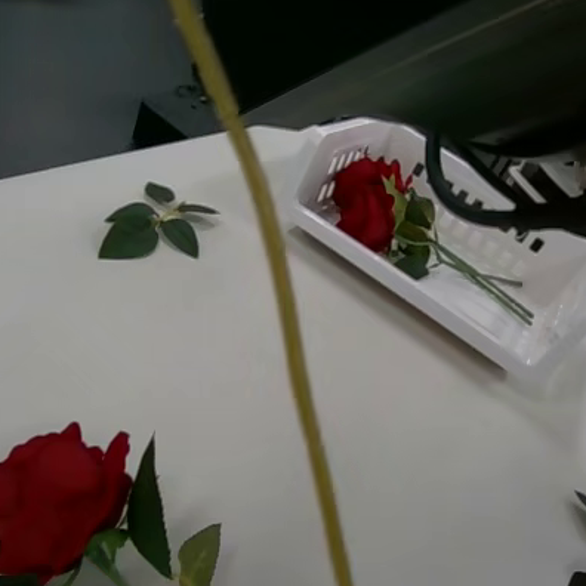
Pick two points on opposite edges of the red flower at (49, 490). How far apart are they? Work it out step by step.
Real span ~ 6.2 cm
Edge pixels: (24, 444), (83, 552)
Span in pixels = sqrt((83 - 24)**2 + (552 - 444)**2) = 123 px
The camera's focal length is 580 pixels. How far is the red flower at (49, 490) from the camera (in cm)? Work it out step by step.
Depth = focal length * real span / span in pixels = 580 * 6.2 / 123 = 29.2 cm
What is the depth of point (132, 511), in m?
0.293
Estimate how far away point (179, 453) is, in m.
0.400
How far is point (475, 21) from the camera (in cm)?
9.9
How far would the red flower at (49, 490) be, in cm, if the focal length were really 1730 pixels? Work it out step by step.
Depth = focal length * real span / span in pixels = 1730 * 6.2 / 123 = 87.2 cm
